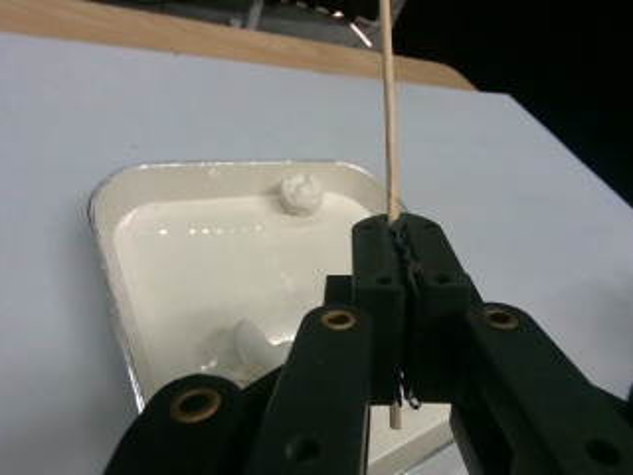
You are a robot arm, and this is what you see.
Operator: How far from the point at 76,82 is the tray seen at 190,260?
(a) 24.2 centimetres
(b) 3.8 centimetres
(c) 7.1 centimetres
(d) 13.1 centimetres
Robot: d
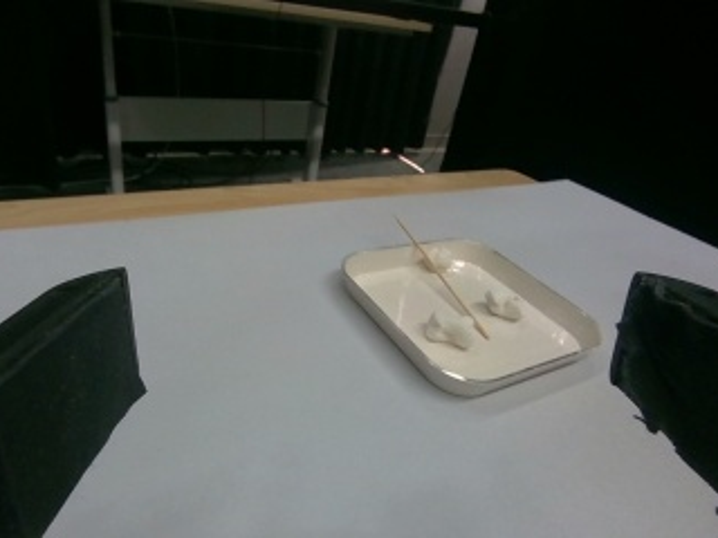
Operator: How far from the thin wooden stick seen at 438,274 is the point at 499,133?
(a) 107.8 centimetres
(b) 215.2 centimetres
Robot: a
